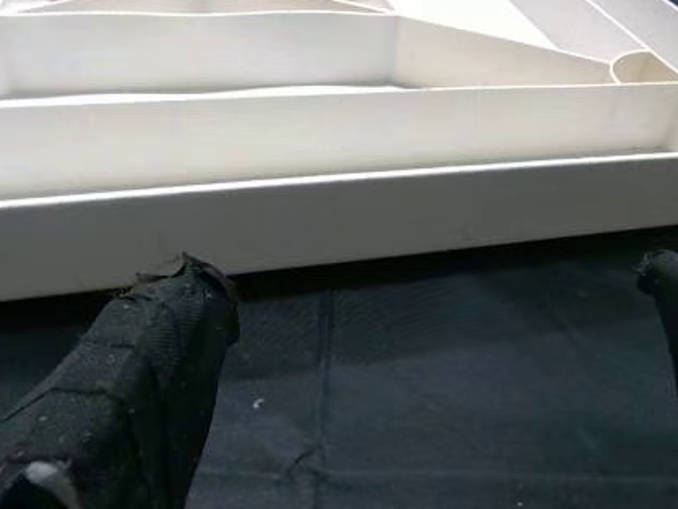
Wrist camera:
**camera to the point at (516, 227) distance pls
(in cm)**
About 19.1 cm.

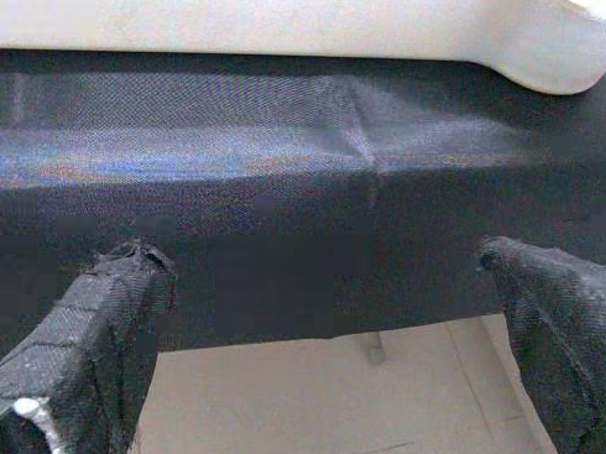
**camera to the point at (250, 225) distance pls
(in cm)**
About 17.5 cm.

